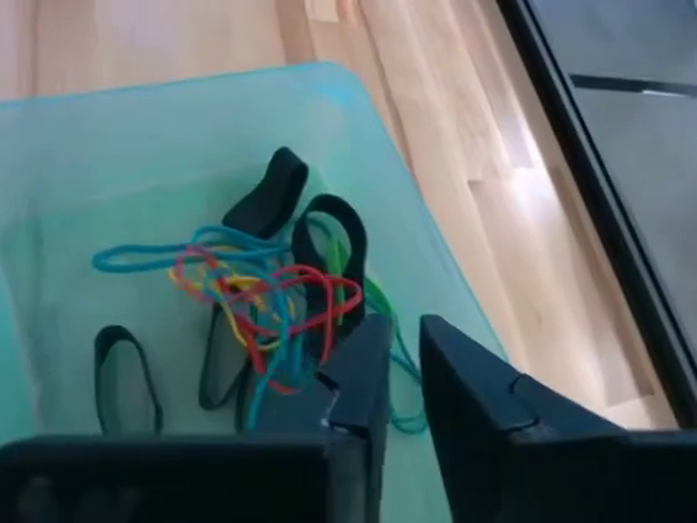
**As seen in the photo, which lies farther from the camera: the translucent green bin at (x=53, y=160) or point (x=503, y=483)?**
The translucent green bin at (x=53, y=160).

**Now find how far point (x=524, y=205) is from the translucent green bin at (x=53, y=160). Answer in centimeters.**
27.9 cm.

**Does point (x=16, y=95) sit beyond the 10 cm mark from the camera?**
Yes.

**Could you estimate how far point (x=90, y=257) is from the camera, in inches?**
9.1 in.

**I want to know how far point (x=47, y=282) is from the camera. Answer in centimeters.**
22.2 cm.

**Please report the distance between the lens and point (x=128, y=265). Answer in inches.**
9.2 in.

